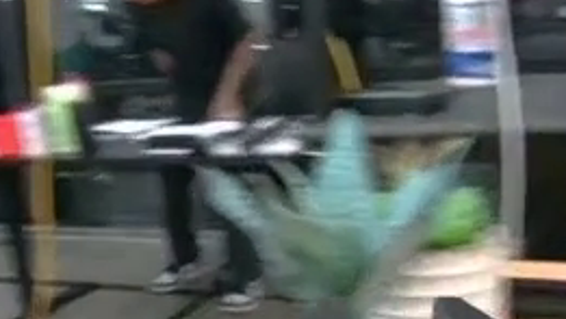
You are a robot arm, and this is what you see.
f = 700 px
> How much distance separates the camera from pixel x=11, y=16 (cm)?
394 cm
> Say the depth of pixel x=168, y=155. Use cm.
214 cm
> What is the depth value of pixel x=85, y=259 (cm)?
371 cm
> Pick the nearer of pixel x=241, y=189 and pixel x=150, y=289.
pixel x=241, y=189
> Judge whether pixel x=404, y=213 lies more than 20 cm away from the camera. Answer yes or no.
yes
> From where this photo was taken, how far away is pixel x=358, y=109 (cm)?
118 cm
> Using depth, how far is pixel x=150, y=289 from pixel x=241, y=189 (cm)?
282 cm
